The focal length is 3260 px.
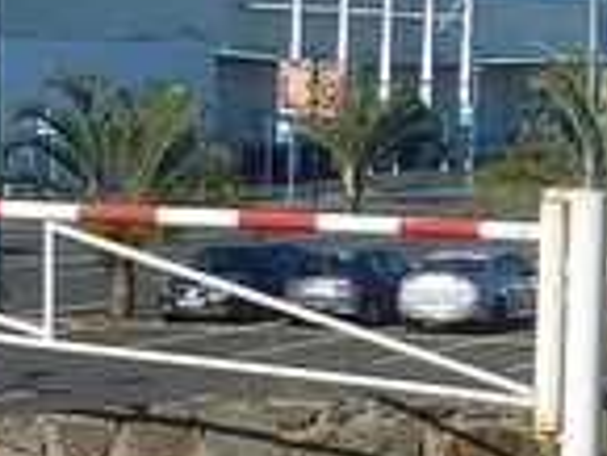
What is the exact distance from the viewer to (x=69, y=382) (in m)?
28.3

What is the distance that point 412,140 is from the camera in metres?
68.1

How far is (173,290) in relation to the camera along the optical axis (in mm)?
14542

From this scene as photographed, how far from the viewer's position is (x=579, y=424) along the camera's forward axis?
7778mm

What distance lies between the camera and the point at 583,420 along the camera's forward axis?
7.77m

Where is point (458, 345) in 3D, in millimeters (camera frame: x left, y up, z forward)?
(-628, -479, 13438)

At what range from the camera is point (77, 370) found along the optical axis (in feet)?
94.7

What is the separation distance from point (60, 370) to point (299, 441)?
21.7 m

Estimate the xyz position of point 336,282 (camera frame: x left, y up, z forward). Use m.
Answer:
(-0.29, -0.45, 27.44)

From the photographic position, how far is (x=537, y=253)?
7971 mm

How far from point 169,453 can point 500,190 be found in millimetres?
36383

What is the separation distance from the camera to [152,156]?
42482mm

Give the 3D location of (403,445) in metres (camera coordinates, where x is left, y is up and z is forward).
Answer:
(-0.25, -0.55, 8.28)

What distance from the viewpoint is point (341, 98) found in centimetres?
5121
